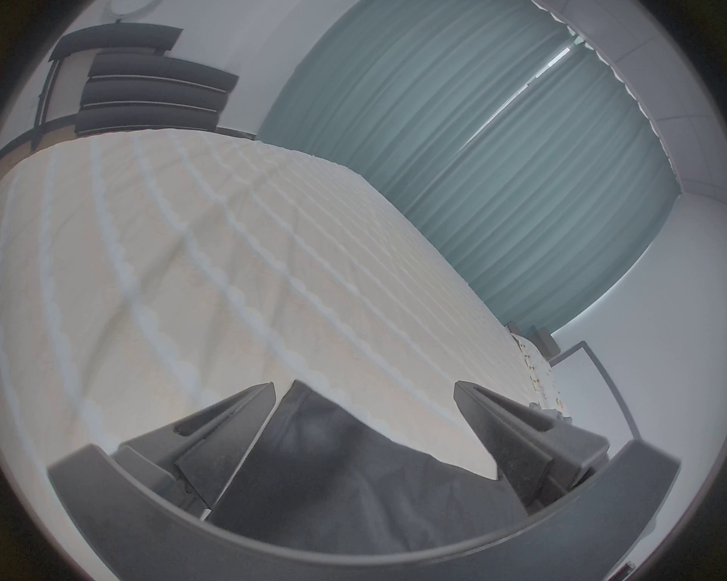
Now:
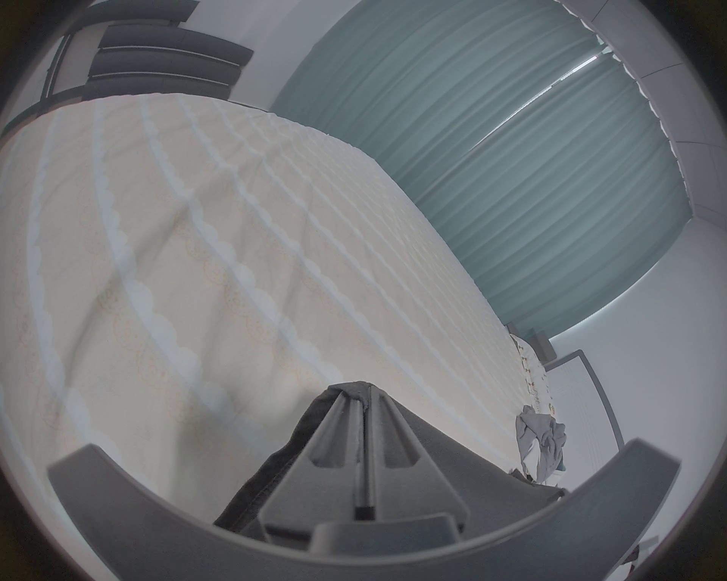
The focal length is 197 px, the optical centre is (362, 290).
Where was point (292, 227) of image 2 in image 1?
[279, 249]
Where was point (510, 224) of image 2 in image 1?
[500, 225]
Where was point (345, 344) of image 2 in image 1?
[331, 352]
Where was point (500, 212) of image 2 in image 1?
[488, 214]
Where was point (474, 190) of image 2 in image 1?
[461, 196]
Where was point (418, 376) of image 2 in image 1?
[407, 381]
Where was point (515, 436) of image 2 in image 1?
hidden
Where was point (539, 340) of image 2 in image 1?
[540, 337]
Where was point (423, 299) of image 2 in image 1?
[411, 307]
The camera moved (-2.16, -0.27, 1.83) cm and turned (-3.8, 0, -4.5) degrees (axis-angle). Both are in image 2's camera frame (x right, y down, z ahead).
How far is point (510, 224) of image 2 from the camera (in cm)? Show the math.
In image 1: (500, 225)
Lens distortion: too large to triangulate
Depth by eye ≈ 113.7 cm
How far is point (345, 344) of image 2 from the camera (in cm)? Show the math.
In image 1: (331, 352)
Lens distortion: small
Corrected for the turn = (331, 352) rotated by (3.8, 0, 4.5) degrees = (327, 335)
Shift in x = 327 - 345 = -18 px
Pixels from centre = 327 - 362 = -35 px
Depth = (focal length × move right - pixels from centre × move ahead) / shift = (197 × (-2.16) - (-35) × 1.83) / (-18) = (-425.52 - (-64.05)) / (-18) = -361.47 / (-18) = 20.1 cm
